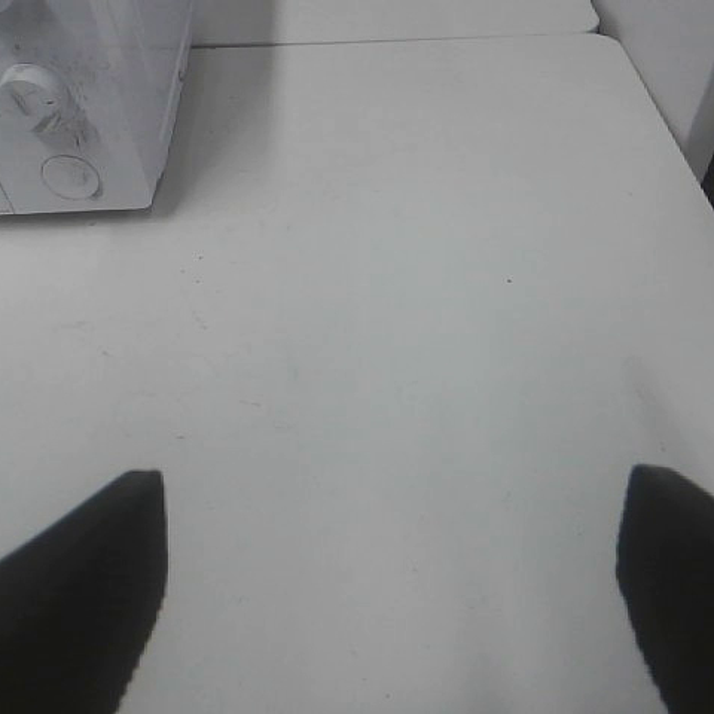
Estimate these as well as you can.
### Tell me the along-axis distance from the gripper's tips to the microwave seen at <54, 104>. I need it in millimeters.
352 mm

### How far is the microwave seen at <54, 104> displaced sideways from the gripper fingers? I need it in millimeters.
188 mm left

